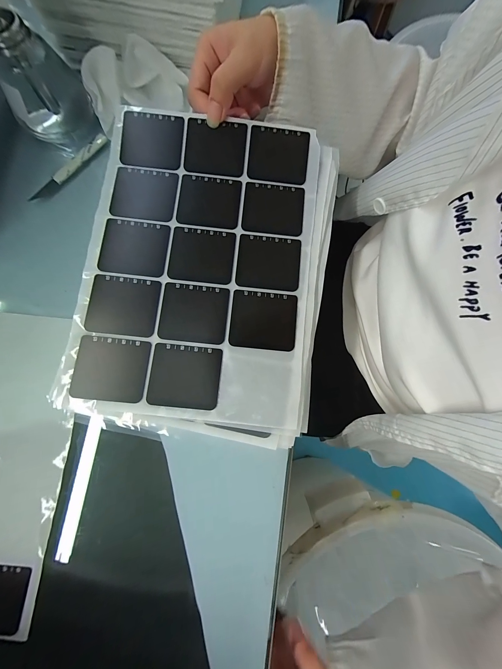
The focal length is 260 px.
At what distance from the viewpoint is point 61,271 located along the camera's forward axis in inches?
13.65

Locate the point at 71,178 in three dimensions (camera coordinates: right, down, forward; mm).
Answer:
(-205, -179, 292)

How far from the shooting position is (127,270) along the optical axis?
22.0cm

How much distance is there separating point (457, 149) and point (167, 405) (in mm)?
291

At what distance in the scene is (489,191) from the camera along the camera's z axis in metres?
0.183

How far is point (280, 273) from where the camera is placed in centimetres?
22.8

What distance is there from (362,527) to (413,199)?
1.549 ft

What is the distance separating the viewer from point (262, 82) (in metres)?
0.234

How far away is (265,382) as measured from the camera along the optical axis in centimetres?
21.0

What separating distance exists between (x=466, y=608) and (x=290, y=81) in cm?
55.6

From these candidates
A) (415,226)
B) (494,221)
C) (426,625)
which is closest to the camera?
(494,221)

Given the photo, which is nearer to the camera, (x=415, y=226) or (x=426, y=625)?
(x=415, y=226)

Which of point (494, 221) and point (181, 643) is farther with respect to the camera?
point (181, 643)

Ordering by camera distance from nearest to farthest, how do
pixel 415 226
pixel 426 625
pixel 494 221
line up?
pixel 494 221 < pixel 415 226 < pixel 426 625

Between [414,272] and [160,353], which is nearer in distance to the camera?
[160,353]

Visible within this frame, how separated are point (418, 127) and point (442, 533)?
561 mm

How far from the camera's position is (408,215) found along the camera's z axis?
0.238m

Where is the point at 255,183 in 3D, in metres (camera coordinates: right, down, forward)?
(0.004, -0.141, 0.238)

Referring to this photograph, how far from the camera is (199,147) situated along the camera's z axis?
23.6cm

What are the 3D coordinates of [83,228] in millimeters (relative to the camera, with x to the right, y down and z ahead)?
(-230, -146, 350)

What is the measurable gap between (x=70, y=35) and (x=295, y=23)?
260 mm

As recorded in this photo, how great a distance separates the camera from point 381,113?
276mm

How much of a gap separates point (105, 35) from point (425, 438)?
1.688 feet
